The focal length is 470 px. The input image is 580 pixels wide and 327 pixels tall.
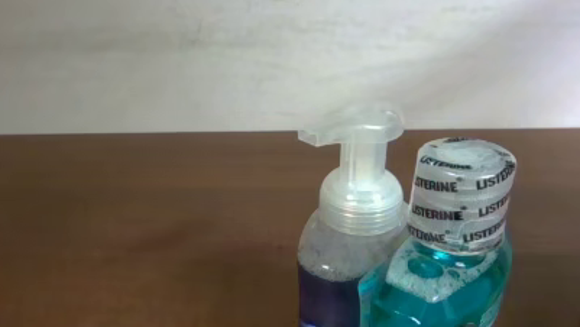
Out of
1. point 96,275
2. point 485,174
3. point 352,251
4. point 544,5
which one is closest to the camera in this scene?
point 485,174

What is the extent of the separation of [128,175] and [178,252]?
0.572ft

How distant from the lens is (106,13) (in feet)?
1.874

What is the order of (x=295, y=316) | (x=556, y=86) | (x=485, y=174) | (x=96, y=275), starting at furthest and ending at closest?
(x=556, y=86)
(x=96, y=275)
(x=295, y=316)
(x=485, y=174)

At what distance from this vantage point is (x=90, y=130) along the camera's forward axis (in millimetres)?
652

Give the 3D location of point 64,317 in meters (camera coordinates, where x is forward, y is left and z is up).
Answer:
(0.332, 0.171, -0.117)

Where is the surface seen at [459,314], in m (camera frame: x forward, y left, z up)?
(0.172, -0.059, -0.053)

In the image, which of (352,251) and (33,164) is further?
(33,164)

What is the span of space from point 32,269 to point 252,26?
36.8 centimetres

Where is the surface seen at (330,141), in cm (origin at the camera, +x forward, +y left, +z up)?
(21.6, -1.7, 1.0)

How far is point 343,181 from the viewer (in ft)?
0.769

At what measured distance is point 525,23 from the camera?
1.861 feet

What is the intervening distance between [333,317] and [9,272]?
299 mm

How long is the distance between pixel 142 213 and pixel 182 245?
0.242 ft

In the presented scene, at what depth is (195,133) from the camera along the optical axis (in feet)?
2.111

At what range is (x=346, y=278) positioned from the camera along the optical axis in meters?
0.236

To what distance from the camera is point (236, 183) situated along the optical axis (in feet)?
1.699

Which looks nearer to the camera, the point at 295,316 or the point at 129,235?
the point at 295,316

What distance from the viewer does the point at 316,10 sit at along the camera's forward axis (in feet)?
1.850

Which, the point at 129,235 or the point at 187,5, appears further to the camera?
the point at 187,5

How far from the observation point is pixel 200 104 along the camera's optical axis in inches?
24.59

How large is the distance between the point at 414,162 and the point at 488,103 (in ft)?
0.452

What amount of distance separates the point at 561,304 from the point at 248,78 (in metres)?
0.408
